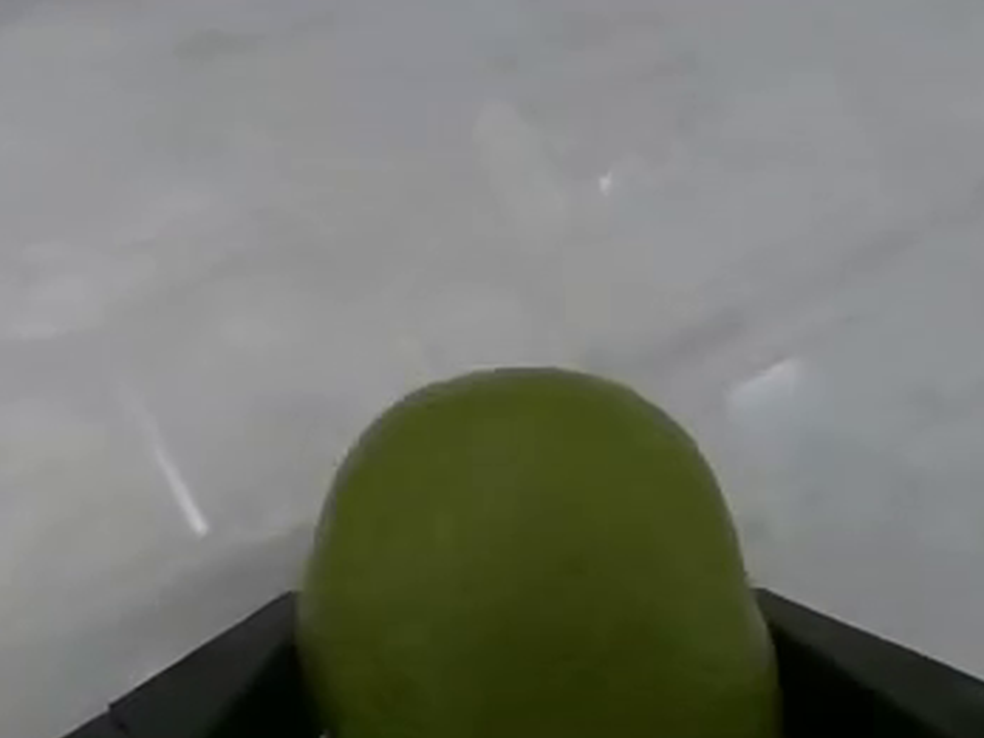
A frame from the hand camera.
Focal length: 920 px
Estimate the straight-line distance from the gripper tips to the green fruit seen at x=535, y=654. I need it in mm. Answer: 29 millimetres
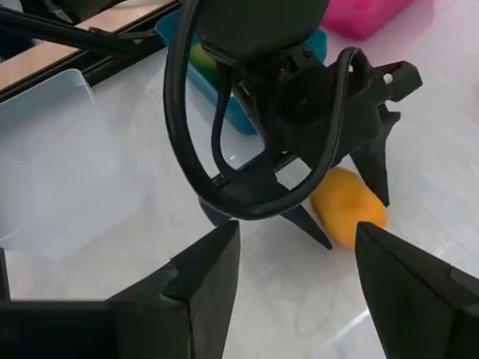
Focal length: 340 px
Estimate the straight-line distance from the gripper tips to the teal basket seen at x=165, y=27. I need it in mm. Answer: 375 millimetres
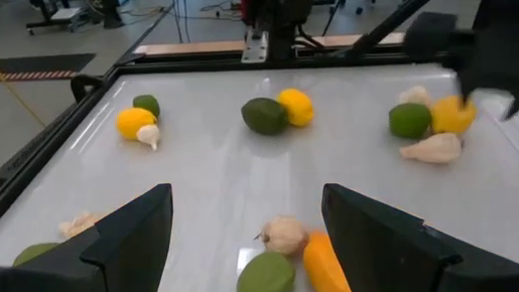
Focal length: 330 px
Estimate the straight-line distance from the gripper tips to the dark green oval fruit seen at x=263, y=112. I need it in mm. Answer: 381 millimetres
